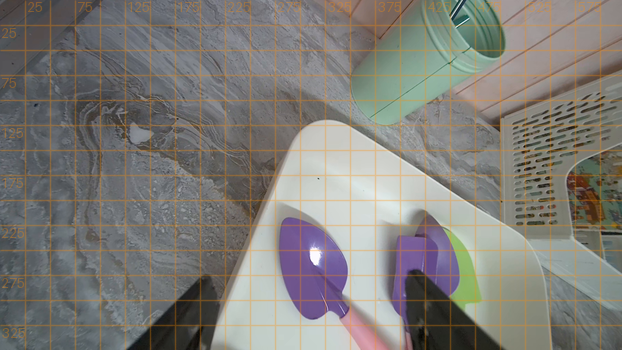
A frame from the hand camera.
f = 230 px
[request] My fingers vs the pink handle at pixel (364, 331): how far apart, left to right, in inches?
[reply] 2.2 inches right
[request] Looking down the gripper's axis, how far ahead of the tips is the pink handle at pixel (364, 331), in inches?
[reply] 2.8 inches
